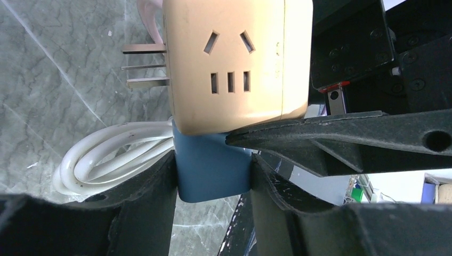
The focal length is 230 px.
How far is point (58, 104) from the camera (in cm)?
17.0
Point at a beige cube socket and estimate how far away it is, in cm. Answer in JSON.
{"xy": [237, 41], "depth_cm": 8.1}
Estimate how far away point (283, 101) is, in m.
0.09
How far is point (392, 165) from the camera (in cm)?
11.4
